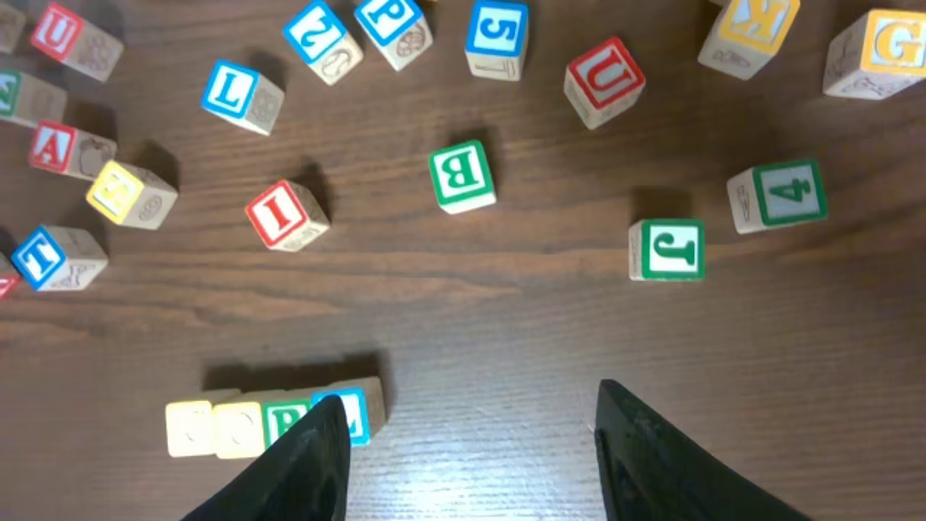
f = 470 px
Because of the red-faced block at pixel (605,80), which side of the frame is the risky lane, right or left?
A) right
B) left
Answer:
A
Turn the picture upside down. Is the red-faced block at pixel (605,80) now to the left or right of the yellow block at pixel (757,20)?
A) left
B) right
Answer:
B
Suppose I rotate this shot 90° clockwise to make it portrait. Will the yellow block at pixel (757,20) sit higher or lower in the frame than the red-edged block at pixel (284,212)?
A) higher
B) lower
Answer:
B
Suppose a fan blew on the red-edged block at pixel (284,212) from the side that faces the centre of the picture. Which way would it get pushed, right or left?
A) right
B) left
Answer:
B
